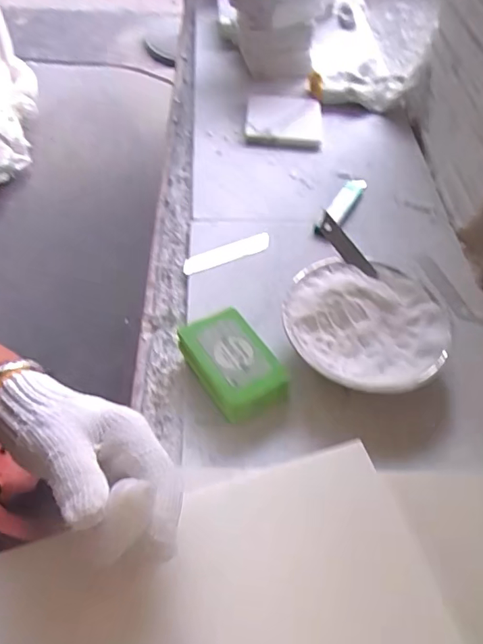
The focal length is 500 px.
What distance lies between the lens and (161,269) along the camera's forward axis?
554 millimetres

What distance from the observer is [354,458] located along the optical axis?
0.380m

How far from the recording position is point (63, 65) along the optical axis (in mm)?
2419

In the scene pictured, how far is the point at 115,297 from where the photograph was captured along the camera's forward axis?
2.057 metres

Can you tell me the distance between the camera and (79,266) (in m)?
2.019

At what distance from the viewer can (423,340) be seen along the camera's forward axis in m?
0.446

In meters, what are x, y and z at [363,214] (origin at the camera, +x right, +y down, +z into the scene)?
(0.148, -0.128, 0.607)

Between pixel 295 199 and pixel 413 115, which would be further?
pixel 413 115

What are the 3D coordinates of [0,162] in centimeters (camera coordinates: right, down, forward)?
(-85.1, -55.9, 186.7)

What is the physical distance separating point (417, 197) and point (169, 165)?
318 millimetres

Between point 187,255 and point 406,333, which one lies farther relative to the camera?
point 187,255

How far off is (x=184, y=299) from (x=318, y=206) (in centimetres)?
21.0

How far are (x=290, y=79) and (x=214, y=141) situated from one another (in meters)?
0.212

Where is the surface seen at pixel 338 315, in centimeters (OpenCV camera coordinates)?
(8.9, -0.5, 45.4)

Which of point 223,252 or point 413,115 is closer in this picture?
point 223,252

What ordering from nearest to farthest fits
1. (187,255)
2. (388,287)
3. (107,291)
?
(388,287) → (187,255) → (107,291)

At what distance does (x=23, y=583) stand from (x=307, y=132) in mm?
613

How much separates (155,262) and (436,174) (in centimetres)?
38.3

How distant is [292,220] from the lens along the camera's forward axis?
0.592m

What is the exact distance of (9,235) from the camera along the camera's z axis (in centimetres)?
197.2

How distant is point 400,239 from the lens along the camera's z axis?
0.580 metres

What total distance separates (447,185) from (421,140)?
0.115 metres

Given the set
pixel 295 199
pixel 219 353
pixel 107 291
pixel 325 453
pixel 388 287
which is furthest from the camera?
pixel 107 291
